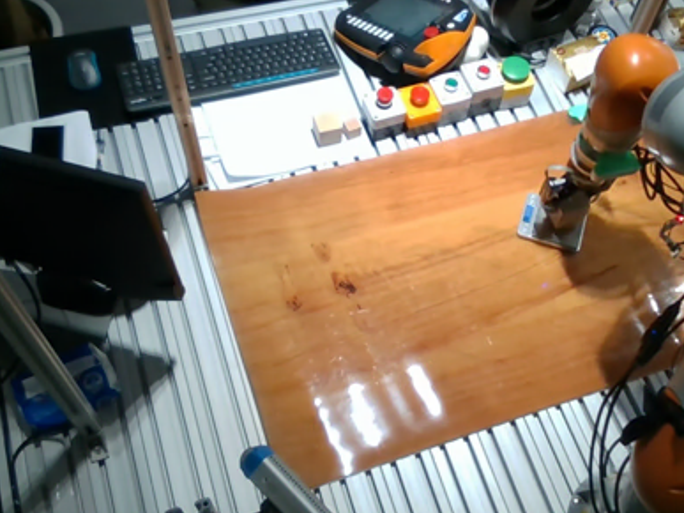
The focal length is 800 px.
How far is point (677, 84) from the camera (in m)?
1.032
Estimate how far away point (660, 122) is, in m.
1.032
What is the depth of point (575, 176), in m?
1.426
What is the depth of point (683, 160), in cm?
101.8
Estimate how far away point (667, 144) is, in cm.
102.4
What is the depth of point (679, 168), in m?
1.041
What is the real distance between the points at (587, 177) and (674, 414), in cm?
56.7
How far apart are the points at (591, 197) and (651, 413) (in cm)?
63.6
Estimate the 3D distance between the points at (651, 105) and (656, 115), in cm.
2.4
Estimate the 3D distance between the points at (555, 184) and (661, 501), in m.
0.656
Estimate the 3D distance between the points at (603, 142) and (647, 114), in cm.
23.0
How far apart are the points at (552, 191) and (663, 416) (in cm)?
59.2
